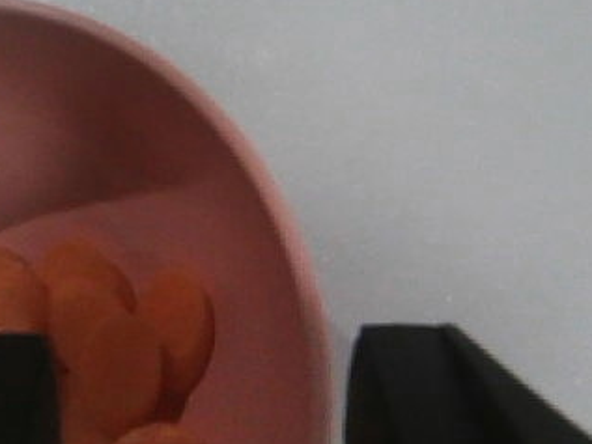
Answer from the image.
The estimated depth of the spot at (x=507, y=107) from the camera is 21.7 centimeters.
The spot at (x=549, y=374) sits 20.6 centimeters from the camera.
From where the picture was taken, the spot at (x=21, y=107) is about 19.0 centimeters away.
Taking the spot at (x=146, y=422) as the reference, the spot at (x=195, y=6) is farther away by 3.0 centimeters.
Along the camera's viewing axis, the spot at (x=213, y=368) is 19.0 centimeters out.
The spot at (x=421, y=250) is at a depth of 21.0 centimeters.
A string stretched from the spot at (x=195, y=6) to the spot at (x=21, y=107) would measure 5.3 centimeters.
